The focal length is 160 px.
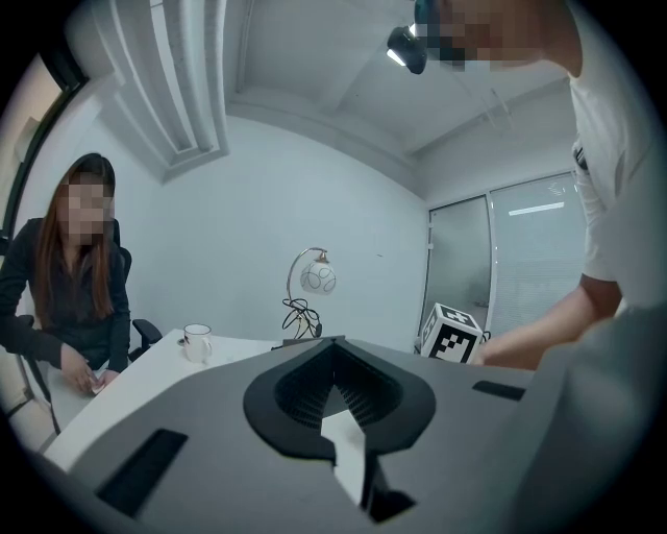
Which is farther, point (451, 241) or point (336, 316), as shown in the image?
point (451, 241)

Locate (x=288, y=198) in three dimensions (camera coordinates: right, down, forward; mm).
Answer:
(-404, -599, 1329)

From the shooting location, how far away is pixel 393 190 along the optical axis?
1.89 metres

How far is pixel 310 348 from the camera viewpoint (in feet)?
0.31

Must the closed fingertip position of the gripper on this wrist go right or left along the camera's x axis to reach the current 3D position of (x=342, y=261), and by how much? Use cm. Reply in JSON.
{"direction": "right", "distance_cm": 8.4}

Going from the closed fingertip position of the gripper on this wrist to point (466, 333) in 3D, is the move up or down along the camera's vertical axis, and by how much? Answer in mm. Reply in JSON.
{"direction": "down", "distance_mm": 32}

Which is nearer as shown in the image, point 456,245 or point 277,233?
point 277,233

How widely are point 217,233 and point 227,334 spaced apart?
2.723ft

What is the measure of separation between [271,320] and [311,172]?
56.60 inches

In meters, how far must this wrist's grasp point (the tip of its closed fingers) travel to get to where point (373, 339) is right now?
1.86

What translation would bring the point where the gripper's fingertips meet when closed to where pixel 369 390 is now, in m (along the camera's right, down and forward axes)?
(0.012, 0.014, -0.039)

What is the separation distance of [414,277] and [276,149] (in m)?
2.23

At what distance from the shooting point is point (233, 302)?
1.13 m

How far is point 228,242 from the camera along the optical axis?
44.22 inches

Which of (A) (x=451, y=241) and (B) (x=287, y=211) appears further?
(A) (x=451, y=241)

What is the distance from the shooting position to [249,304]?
1.18 meters

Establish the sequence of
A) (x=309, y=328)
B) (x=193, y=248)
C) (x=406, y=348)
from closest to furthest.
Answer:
(x=309, y=328) < (x=193, y=248) < (x=406, y=348)

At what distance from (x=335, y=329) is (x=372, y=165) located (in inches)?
83.15

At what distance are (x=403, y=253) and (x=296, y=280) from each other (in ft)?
4.57

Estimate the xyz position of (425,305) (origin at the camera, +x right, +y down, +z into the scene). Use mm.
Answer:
(1344, 581, 2059)

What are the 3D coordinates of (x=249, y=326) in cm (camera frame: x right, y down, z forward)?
(-69.5, 51.7, 117.5)

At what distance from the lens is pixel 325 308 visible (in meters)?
1.47

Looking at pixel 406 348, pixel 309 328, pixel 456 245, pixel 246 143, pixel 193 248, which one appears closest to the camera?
pixel 309 328

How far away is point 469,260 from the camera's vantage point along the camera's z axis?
1.57 metres

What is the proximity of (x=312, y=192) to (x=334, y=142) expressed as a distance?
903 mm

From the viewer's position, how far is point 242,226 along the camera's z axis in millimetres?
1168

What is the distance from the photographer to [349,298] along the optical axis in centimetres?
158.3
